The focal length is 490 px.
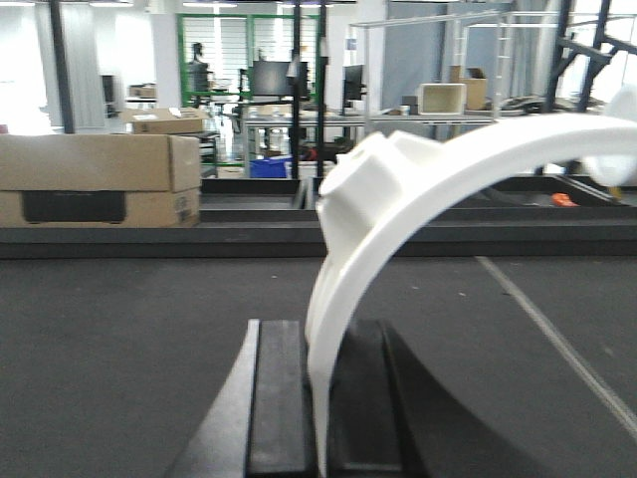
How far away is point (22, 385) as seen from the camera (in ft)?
2.31

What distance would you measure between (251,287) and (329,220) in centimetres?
91.9

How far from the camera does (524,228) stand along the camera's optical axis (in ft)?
3.76

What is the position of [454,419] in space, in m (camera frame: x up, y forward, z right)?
(-0.031, 0.077, 0.021)

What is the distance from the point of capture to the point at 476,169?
8.2 centimetres

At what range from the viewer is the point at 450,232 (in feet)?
3.71

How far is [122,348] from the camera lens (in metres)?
0.80

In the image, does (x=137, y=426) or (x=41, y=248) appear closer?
(x=137, y=426)

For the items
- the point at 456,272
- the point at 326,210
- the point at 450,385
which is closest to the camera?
the point at 326,210

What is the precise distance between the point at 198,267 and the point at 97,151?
34.3 centimetres

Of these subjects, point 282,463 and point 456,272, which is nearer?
point 282,463

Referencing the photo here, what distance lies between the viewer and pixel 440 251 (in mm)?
1155

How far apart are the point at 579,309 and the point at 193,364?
68.8cm

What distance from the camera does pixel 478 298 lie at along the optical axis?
959 millimetres

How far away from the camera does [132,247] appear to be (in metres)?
1.14

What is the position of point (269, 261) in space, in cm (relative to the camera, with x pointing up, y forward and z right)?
(-9.2, 113.5, -11.0)

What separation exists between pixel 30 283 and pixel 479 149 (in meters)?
1.13

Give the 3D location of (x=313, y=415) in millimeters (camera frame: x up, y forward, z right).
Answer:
(-33, 84, -1)

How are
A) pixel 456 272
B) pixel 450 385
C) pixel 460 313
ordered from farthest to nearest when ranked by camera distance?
pixel 456 272, pixel 460 313, pixel 450 385

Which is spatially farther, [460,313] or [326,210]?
[460,313]

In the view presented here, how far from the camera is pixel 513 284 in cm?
101.7

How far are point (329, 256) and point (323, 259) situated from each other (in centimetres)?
104.3

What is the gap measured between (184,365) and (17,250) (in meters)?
0.64
